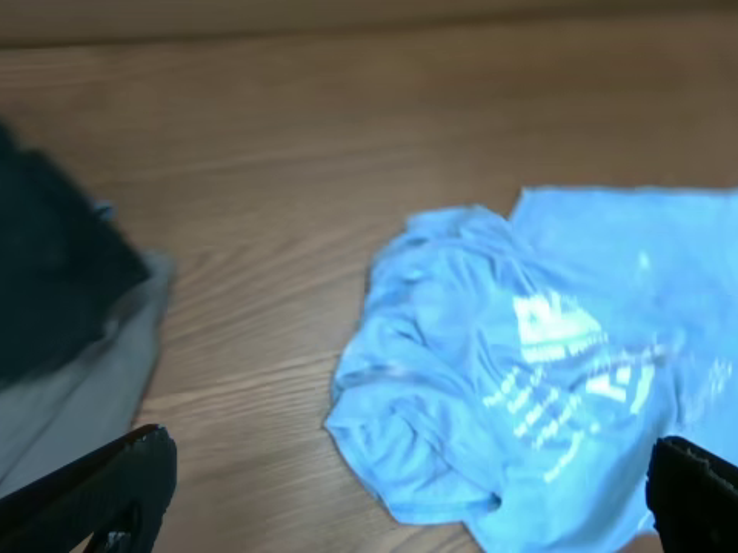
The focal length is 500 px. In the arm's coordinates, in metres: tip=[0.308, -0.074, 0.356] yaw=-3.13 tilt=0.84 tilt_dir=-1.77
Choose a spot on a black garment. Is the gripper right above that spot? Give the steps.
Black garment: at (29, 266)
Going straight down, the gripper lands at: (317, 462)
Error right in the picture ≈ -0.192 m
Error up in the picture ≈ 0.111 m
Picture right, in the arm's axes = (cos(yaw), sin(yaw)) = (cos(-3.13), sin(-3.13)) = (-1.000, -0.012)
Picture up, in the arm's axes = (-sin(yaw), cos(yaw)) = (0.012, -1.000)
Move = error right × picture right + error up × picture up = -0.192 × (-1.000, -0.012) + 0.111 × (0.012, -1.000) = (0.193, -0.109) m
Goal = tip + move = (0.308, -0.074) + (0.193, -0.109) = (0.501, -0.183) m
Length of the move = √(0.193² + (-0.109)²) = 0.222 m
Lined up (within 0.02 m)? 0.222 ≥ 0.02, so no
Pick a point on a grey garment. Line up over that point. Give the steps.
Grey garment: at (11, 432)
Going straight down, the gripper lands at: (317, 462)
Error right in the picture ≈ -0.201 m
Error up in the picture ≈ 0.015 m
Picture right, in the arm's axes = (cos(yaw), sin(yaw)) = (cos(-3.13), sin(-3.13)) = (-1.000, -0.012)
Picture up, in the arm's axes = (-sin(yaw), cos(yaw)) = (0.012, -1.000)
Move = error right × picture right + error up × picture up = -0.201 × (-1.000, -0.012) + 0.015 × (0.012, -1.000) = (0.201, -0.013) m
Goal = tip + move = (0.308, -0.074) + (0.201, -0.013) = (0.509, -0.087) m
Length of the move = √(0.201² + (-0.013)²) = 0.201 m
Lined up before the move (within 0.02 m)? 0.201 ≥ 0.02, so no
